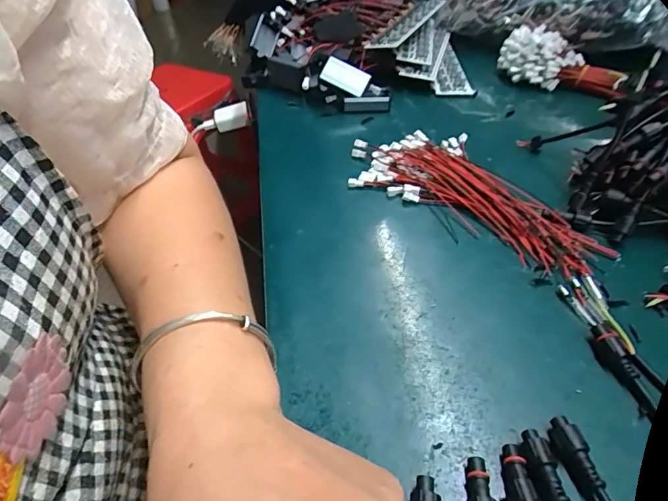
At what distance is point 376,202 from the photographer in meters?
0.36

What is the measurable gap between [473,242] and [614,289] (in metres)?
0.09

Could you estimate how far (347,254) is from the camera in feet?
1.05

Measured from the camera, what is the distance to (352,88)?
461 millimetres

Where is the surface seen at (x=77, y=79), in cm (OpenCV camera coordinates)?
(-11.3, -7.5, 19.4)

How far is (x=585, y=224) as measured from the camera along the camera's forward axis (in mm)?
318

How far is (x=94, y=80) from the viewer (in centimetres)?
20.3

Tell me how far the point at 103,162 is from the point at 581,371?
0.909 ft

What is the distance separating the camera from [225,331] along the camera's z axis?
19.8 cm

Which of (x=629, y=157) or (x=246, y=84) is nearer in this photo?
(x=629, y=157)

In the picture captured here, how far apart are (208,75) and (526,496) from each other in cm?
111.0

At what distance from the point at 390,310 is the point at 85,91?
201 millimetres

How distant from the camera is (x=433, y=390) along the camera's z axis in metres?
0.24

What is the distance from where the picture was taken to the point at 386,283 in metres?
0.30

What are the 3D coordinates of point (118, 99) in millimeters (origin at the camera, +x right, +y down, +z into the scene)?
(-106, -74, 217)

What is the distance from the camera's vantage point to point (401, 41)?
0.50 meters

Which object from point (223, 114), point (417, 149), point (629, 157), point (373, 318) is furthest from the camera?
point (223, 114)

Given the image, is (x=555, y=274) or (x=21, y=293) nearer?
(x=21, y=293)

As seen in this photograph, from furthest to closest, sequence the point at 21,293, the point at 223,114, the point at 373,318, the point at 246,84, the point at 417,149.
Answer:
the point at 223,114 → the point at 246,84 → the point at 417,149 → the point at 373,318 → the point at 21,293

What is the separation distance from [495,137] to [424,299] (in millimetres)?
222

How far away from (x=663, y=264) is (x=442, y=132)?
0.710 ft

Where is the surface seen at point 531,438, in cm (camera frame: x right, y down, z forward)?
(9.2, 8.7, 20.5)
